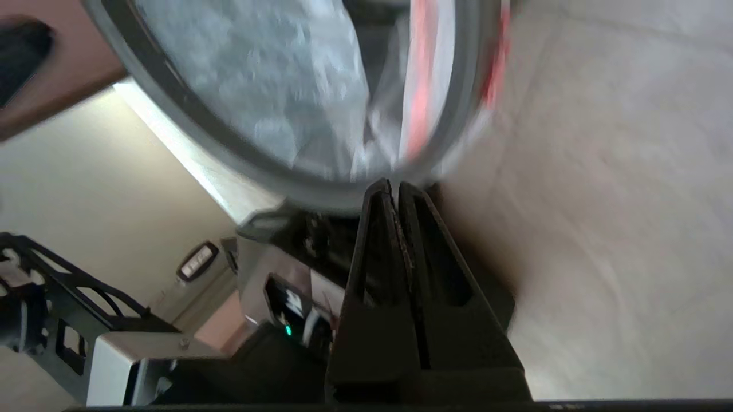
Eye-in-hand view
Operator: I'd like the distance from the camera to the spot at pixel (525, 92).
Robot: In this image, the depth of the spot at pixel (525, 92) is roughly 425mm.
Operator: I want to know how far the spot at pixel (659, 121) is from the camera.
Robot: The spot at pixel (659, 121) is at a depth of 370mm.
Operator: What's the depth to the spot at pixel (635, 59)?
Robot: The spot at pixel (635, 59) is at a depth of 347mm.
